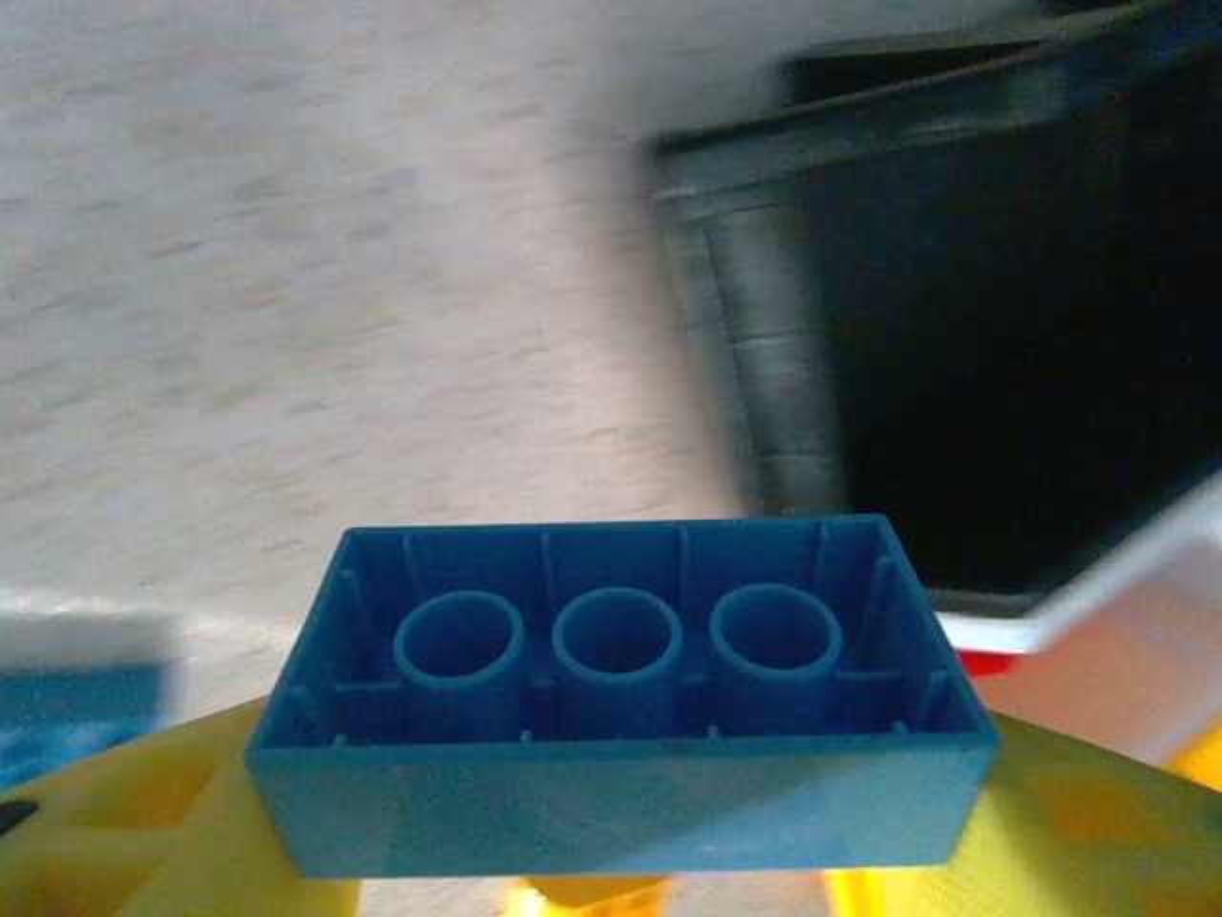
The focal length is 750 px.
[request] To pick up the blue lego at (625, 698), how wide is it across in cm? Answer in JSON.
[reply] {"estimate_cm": 3.7}
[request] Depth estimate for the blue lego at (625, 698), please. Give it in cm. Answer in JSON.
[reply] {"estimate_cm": 7.3}
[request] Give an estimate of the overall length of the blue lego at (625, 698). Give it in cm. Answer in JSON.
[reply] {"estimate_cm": 6.7}
